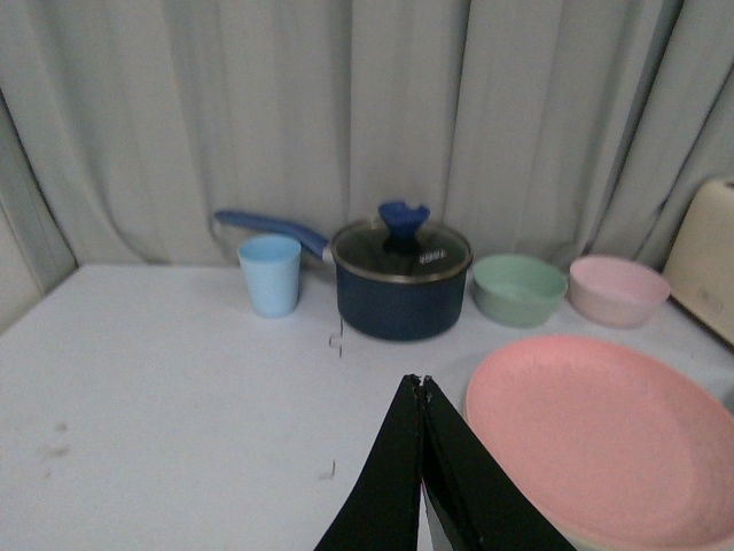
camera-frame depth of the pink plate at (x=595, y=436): 41.1 cm.
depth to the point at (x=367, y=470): 7.1 cm.
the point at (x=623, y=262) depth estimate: 63.0 cm.
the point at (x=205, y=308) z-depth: 59.1 cm.
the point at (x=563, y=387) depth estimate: 46.6 cm.
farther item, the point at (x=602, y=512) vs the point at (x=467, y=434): The point at (x=602, y=512).
